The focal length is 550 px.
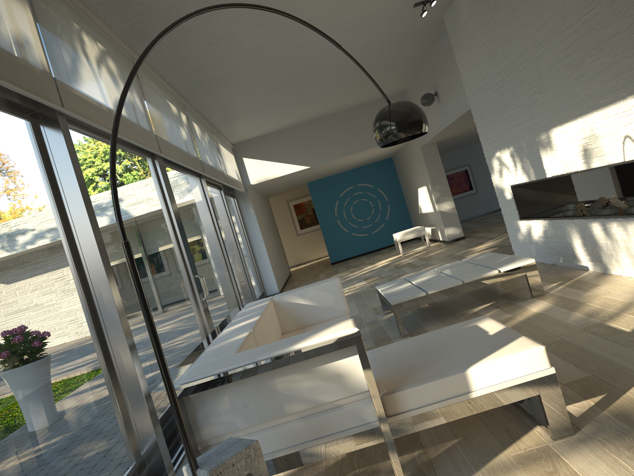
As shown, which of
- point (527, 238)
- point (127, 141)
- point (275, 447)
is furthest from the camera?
point (527, 238)

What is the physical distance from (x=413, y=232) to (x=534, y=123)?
20.3 feet

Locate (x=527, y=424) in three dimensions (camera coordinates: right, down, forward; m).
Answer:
(0.91, 0.83, 2.37)

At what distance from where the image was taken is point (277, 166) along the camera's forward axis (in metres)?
10.6

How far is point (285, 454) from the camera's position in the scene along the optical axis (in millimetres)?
2157

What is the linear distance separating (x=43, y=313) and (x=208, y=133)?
19.6 ft

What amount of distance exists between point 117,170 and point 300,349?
2.30 m

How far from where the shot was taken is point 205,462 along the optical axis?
5.62 feet

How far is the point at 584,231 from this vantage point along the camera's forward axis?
471 cm

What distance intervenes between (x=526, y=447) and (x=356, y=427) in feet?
2.23

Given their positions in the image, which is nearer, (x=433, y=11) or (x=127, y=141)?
(x=127, y=141)

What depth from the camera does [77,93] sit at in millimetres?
3284

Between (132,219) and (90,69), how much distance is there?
3.40ft

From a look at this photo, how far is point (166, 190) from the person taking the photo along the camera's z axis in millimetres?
4784

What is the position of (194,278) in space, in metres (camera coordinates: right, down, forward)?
(-1.07, 0.42, 4.83)

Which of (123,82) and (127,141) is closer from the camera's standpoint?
(127,141)

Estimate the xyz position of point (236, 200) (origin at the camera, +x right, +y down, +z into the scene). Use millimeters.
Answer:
(-1549, -583, 10527)

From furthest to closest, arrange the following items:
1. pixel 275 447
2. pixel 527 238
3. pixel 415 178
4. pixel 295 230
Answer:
pixel 295 230 → pixel 415 178 → pixel 527 238 → pixel 275 447

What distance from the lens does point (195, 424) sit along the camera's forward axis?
2.16m

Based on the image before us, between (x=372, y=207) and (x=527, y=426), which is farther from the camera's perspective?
(x=372, y=207)

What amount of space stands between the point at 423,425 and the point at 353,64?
6.18m

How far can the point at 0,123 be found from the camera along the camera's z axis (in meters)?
2.61

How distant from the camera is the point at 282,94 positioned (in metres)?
7.98
